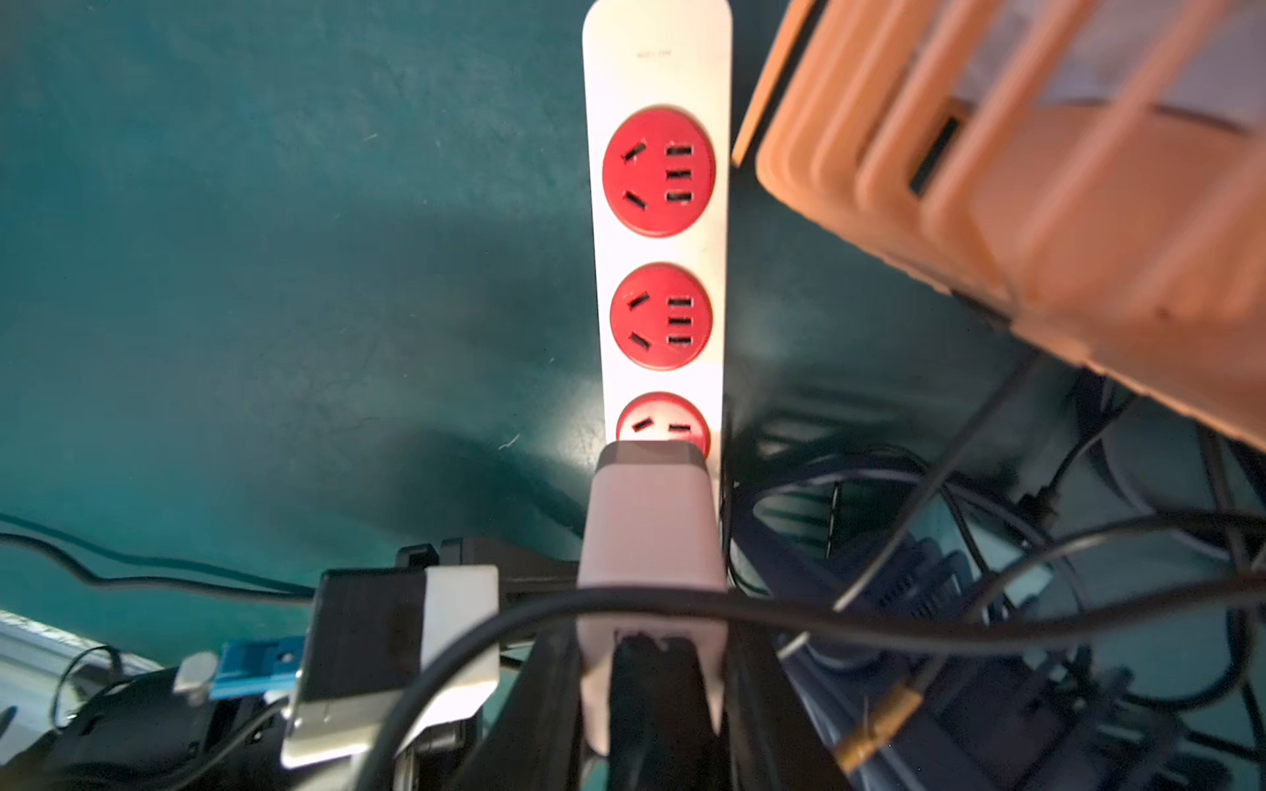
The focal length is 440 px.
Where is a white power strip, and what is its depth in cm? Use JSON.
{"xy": [657, 45], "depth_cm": 12.6}
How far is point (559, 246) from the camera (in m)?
0.182
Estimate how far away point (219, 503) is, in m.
0.271
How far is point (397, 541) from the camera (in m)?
0.253
